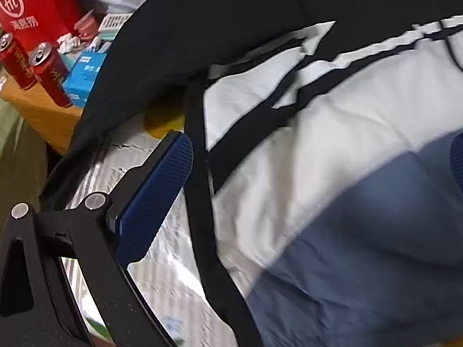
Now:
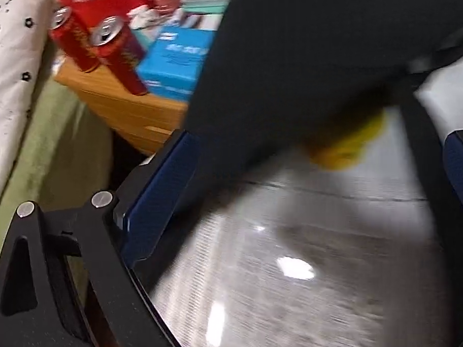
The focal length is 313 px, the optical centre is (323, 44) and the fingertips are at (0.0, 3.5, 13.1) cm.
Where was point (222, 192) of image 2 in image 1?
[96, 152]
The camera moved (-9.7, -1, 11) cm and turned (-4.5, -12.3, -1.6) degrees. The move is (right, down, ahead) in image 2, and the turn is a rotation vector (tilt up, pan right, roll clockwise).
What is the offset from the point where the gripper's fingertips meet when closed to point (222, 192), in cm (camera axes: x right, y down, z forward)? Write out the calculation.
Same point in image 1: (96, 152)
Lens distortion: too large to triangulate
Estimated depth ≈ 15.7 cm
Right of the camera ≈ -5.7 cm
Down from the camera ≈ 8.3 cm
Offset = (right, down, depth) - fingertips = (-5.7, 8.3, 15.7) - (0.0, 3.5, 13.1) = (-5.7, 4.8, 2.6) cm
If I closed now, would that point be between the fingertips? no
